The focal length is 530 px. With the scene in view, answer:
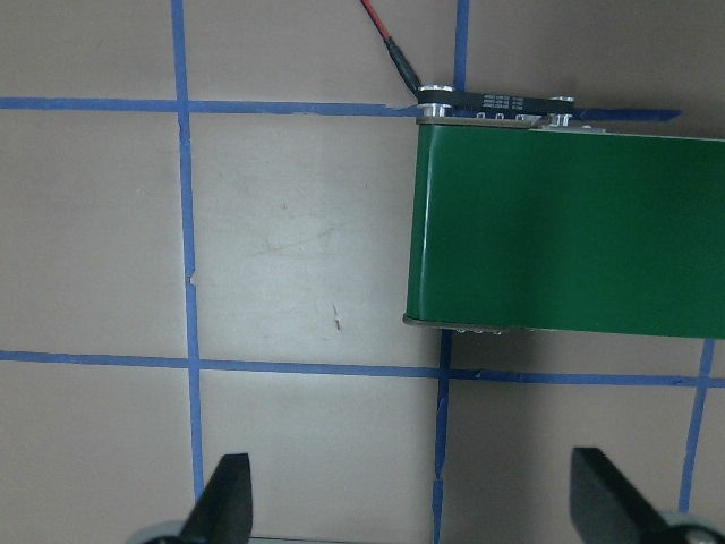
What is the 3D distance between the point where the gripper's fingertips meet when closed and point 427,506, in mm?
409

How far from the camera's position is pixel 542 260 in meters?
0.399

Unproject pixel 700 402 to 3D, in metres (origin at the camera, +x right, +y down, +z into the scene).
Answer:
(0.315, 0.121, 0.492)

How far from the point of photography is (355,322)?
49.0 cm

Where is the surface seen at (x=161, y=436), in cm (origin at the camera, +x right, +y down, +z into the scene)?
(-20.3, 16.2, 52.3)

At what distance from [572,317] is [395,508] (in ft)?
0.885

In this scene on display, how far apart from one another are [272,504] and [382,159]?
36.0cm

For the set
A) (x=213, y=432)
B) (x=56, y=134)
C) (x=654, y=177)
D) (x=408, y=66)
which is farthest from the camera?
(x=213, y=432)

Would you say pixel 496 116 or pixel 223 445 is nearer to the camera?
pixel 496 116

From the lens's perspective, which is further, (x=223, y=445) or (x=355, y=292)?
(x=223, y=445)

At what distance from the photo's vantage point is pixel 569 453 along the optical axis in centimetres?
50.8

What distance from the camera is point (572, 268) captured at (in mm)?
399

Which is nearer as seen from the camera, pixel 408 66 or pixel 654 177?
pixel 654 177

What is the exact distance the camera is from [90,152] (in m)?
0.468

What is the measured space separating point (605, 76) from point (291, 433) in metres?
0.429

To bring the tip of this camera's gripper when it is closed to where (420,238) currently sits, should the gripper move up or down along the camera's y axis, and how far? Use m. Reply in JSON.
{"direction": "up", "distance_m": 0.084}

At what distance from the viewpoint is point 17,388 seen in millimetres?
519

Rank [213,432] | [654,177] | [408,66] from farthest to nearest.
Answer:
[213,432]
[408,66]
[654,177]

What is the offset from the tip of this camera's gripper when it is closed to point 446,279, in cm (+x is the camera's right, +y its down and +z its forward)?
(5.0, -5.3, 24.3)

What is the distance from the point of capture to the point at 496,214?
1.294 feet

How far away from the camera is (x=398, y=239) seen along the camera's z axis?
0.473 metres

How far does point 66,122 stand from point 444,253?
1.153 feet

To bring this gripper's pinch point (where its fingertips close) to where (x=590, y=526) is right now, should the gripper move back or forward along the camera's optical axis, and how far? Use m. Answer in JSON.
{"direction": "back", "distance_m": 0.028}

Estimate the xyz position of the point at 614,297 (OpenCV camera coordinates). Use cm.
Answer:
(19.0, 1.8, 40.2)

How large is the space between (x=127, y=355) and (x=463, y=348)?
0.322 metres

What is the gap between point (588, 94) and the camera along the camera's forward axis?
442 mm

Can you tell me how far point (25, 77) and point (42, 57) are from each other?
24mm
